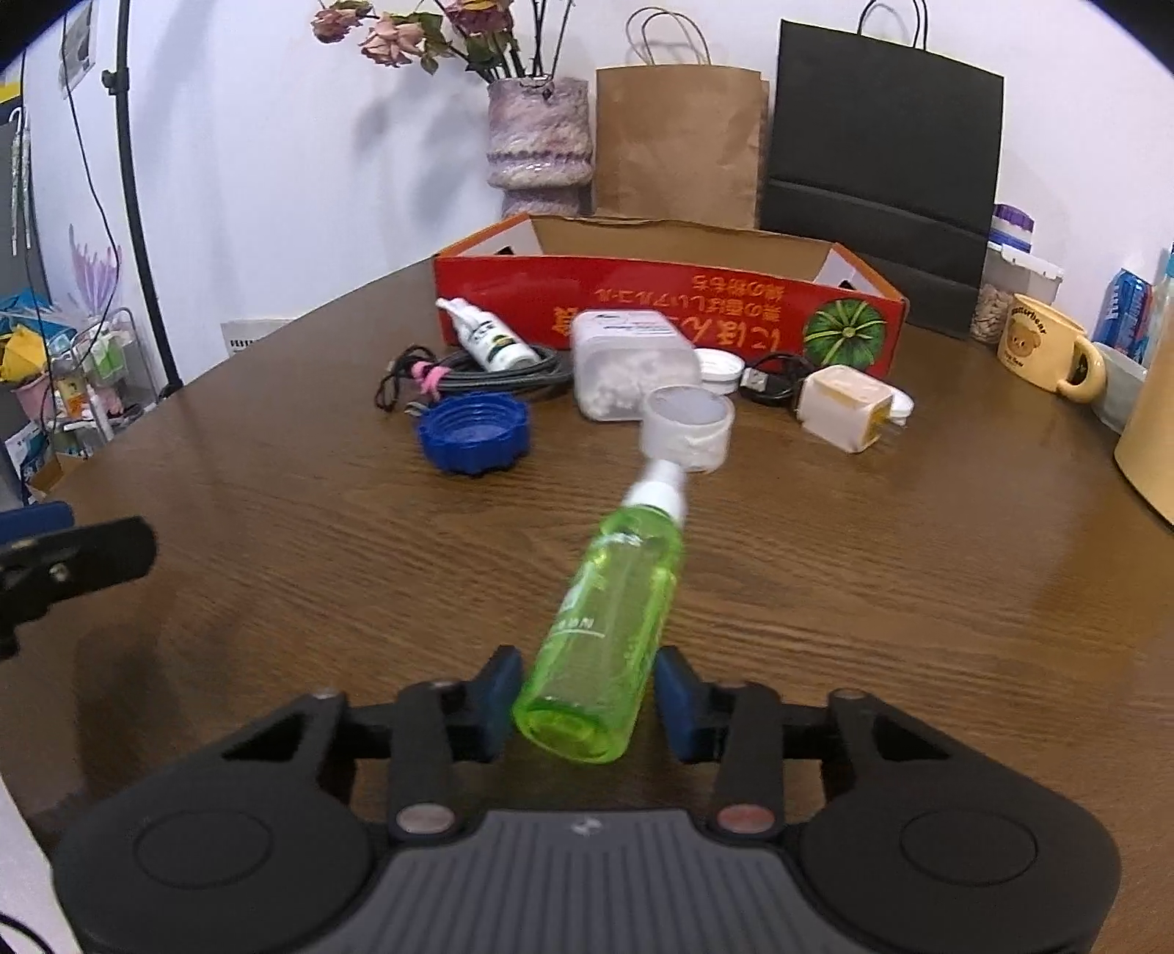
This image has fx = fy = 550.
Of the blue cap at (474,434) and the white cap at (690,426), how many sit further right in the photo than the white cap at (690,426): one or none?
Options: none | one
Answer:
none
If the photo is revealed on screen with an upward wipe, which of the green bottle at (610,624) or the charger shows up first?
Options: the green bottle | the charger
Answer:
the green bottle
If a tool sweeps the blue cap at (474,434) rightward in the camera image, does the blue cap at (474,434) get closer to the charger?
Options: no | yes
Answer:
yes
Cropping slivers off the image's upper edge, which object is lost sooner, the green bottle at (610,624) or the white cap at (690,426)?
Options: the white cap | the green bottle
Answer:
the white cap
Would the charger need a longer hook than the green bottle at (610,624) to pull it in to the camera?
Options: no | yes
Answer:
yes
To lose sight of the charger as quickly as possible by panning, which way should the camera go, right or left?
Options: left | right
Answer:
left
